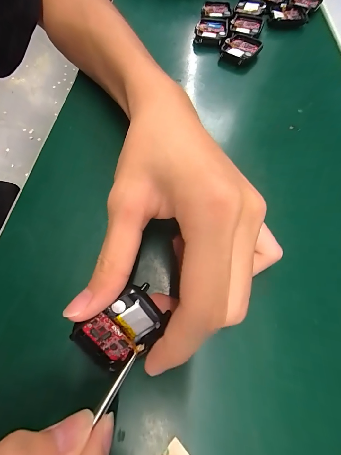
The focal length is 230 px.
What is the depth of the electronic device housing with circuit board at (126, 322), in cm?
12.6
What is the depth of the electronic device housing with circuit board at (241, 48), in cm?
25.9
